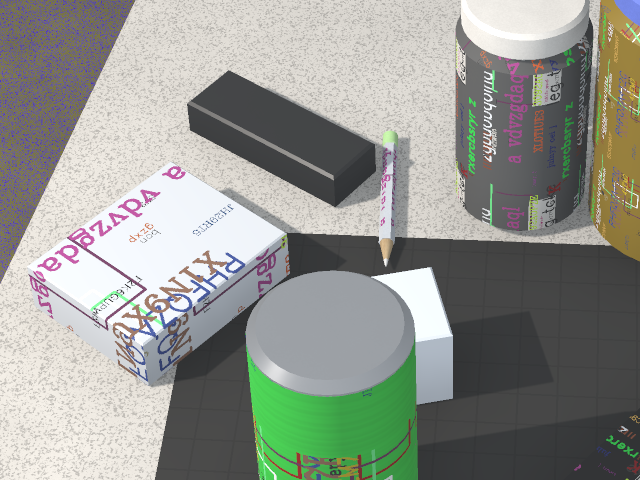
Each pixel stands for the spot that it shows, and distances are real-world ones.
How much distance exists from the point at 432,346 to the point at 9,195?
110.3 centimetres

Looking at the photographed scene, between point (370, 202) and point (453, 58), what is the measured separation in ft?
0.383

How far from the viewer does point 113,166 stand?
109.5 cm

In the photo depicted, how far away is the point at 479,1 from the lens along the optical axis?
980 millimetres

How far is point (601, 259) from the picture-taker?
3.388ft

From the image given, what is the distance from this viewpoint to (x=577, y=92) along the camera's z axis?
0.993m

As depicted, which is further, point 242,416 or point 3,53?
point 3,53

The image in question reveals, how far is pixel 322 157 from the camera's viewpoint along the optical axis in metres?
1.062

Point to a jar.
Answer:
[522, 110]

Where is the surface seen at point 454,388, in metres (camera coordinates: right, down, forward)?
(0.061, 0.067, 0.979)

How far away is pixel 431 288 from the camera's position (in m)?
0.964

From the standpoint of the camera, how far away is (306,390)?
824 millimetres

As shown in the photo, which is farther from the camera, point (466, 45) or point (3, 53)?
point (3, 53)

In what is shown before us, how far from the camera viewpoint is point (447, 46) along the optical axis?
3.774 ft

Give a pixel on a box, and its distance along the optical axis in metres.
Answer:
[159, 271], 1.000 metres

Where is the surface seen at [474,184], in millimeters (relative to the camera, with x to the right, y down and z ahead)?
(73, -26, 1034)

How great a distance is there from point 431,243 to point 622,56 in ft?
0.484

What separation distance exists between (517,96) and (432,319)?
11.2 centimetres

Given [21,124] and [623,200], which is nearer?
[623,200]
